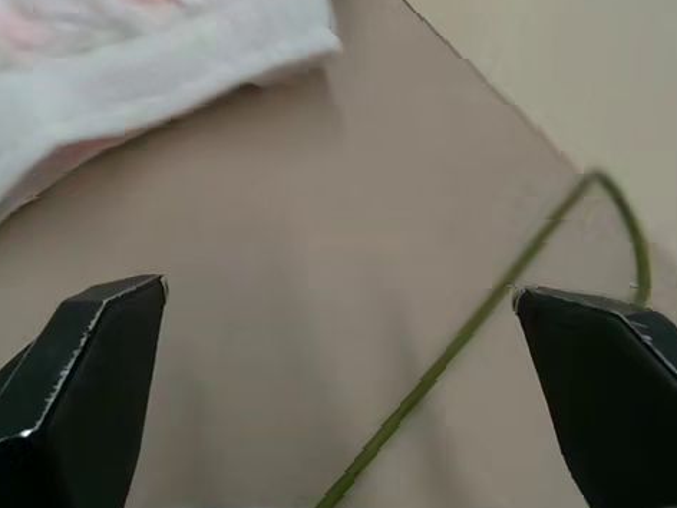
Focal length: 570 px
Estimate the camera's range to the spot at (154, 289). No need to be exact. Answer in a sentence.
From the viewpoint of this photo, the spot at (154, 289) is 0.09 m away.
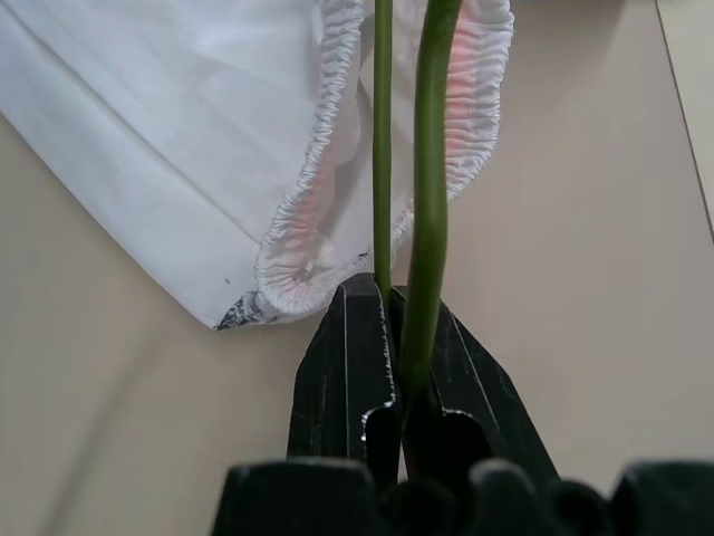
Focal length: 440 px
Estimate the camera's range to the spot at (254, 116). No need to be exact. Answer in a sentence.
From the viewpoint of this photo, the spot at (254, 116) is 0.19 m away.
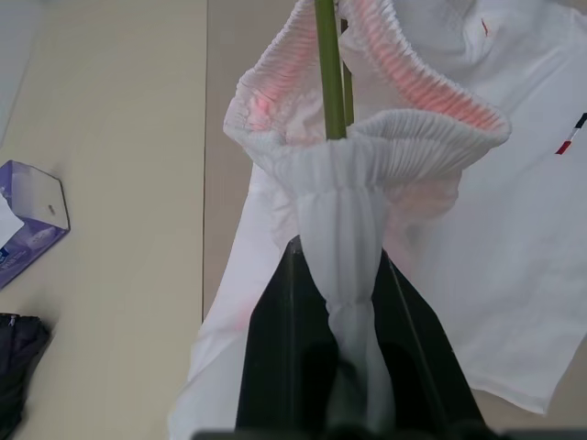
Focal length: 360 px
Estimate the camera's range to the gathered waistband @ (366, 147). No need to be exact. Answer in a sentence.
From the viewpoint of this photo, the gathered waistband @ (366, 147) is 0.06 m away.
